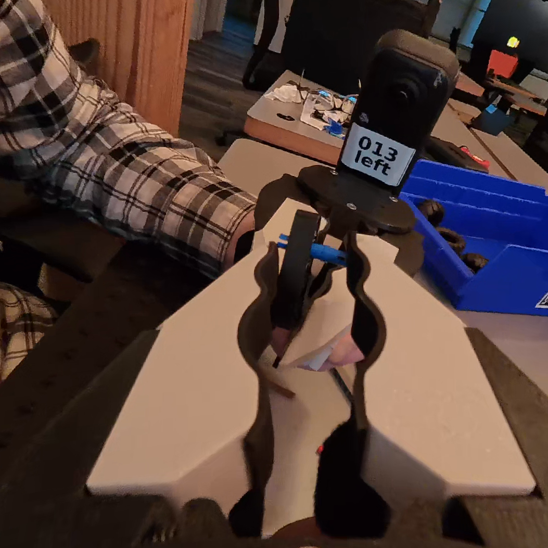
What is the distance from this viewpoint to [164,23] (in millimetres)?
632

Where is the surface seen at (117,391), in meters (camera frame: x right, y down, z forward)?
(-0.028, 0.022, 0.080)

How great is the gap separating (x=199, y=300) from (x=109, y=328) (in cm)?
23.0

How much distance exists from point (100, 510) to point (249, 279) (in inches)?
2.42

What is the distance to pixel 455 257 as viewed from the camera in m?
0.47

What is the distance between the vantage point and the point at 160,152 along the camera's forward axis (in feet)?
1.22

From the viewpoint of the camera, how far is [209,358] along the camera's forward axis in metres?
0.09

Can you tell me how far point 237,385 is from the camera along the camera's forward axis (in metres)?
0.08

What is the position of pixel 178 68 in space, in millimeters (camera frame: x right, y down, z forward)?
(-156, -343, 738)

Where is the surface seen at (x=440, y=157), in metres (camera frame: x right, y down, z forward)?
(0.307, -0.209, 0.744)

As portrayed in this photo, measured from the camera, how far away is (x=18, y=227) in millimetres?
539

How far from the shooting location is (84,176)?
37.0cm

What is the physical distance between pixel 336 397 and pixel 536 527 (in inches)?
11.27

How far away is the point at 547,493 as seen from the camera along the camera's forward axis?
0.06 meters

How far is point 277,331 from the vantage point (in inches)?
8.94
